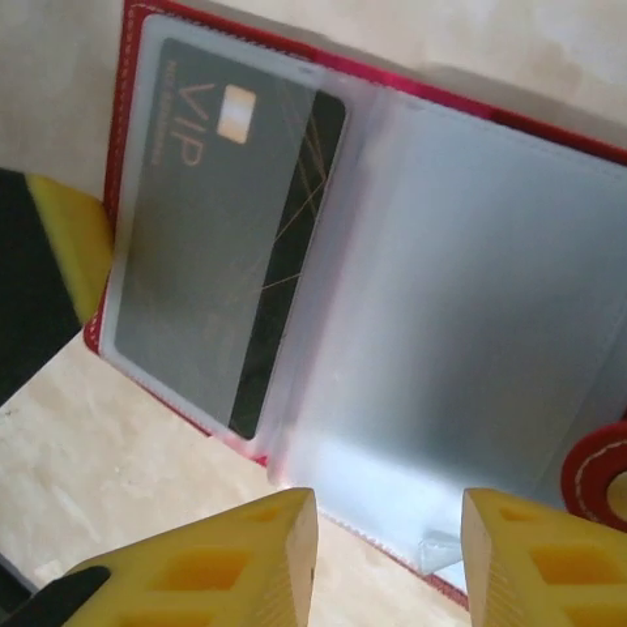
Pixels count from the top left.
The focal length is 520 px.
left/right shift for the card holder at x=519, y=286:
right 1.0 inches
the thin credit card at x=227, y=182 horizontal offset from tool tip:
left 1.5 inches
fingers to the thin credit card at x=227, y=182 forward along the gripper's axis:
2.1 inches
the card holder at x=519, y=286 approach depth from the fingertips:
0.9 inches
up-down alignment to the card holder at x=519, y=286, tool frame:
up 1.4 inches
